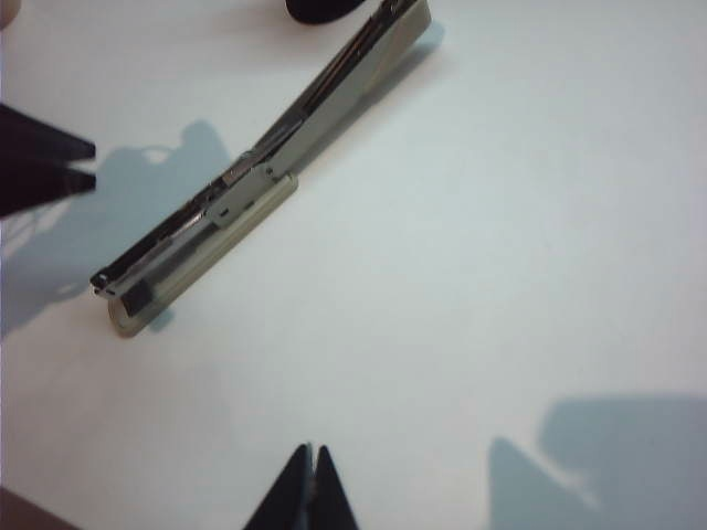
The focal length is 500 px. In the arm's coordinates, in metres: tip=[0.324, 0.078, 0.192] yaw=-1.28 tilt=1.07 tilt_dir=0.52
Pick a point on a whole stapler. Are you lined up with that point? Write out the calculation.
Whole stapler: at (248, 178)
Spot straight below the gripper: (476, 499)
Offset right in the image ≈ -0.124 m
Offset up in the image ≈ 0.184 m
Image right, in the arm's axes = (cos(yaw), sin(yaw)) = (cos(-1.28), sin(-1.28)) = (0.287, -0.958)
Image up, in the arm's axes = (-sin(yaw), cos(yaw)) = (0.958, 0.287)
Move = offset right * image right + offset up * image up = -0.124 * (0.287, -0.958) + 0.184 * (0.958, 0.287) = (0.141, 0.172) m
Target = tip + move = (0.324, 0.078) + (0.141, 0.172) = (0.465, 0.250) m
Distance to move = sqrt(0.141^2 + 0.172^2) = 0.222 m
Lined up (within 0.02 m)? 0.222 >= 0.02, so no
